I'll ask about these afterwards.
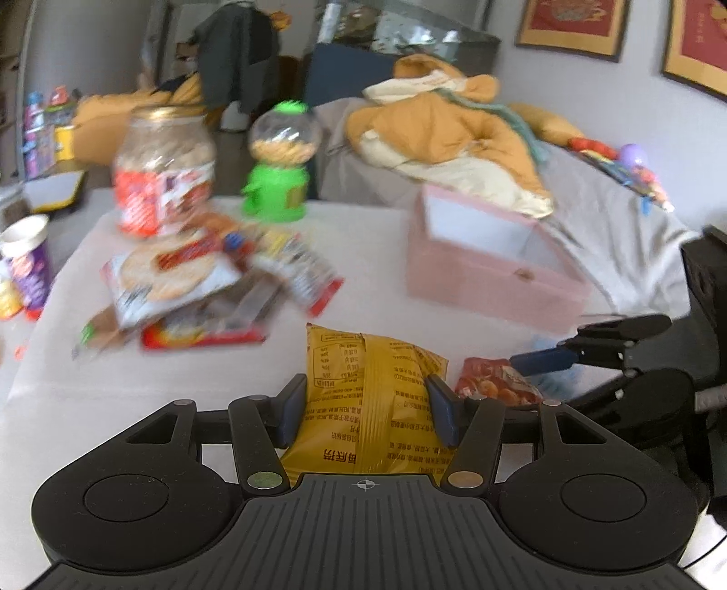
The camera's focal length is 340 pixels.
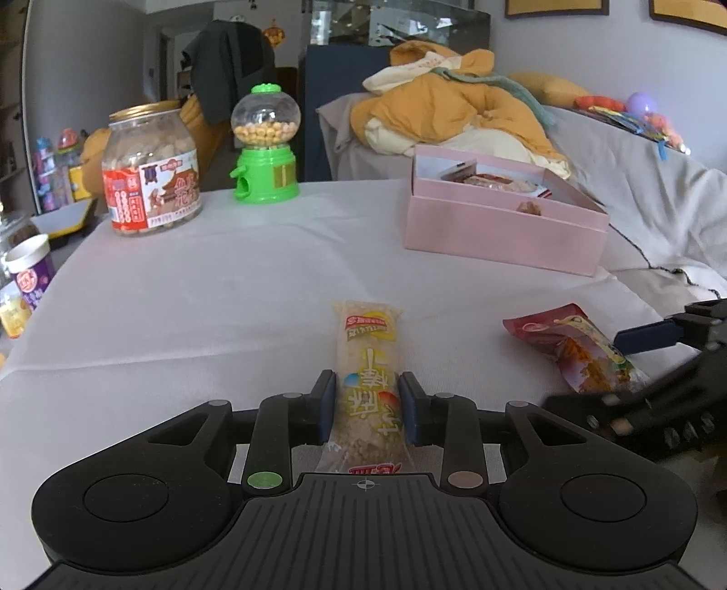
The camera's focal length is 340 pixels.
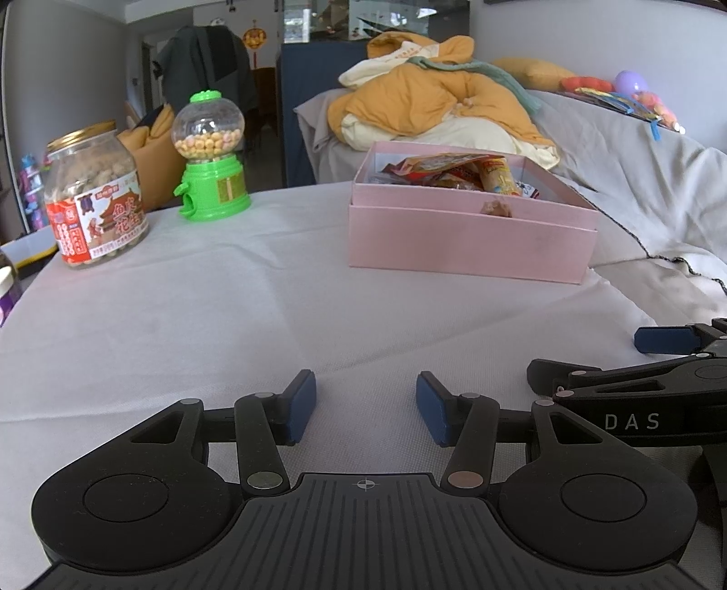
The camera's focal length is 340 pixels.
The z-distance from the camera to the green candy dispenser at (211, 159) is 0.336 meters.
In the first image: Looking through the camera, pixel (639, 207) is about 0.735 meters away.
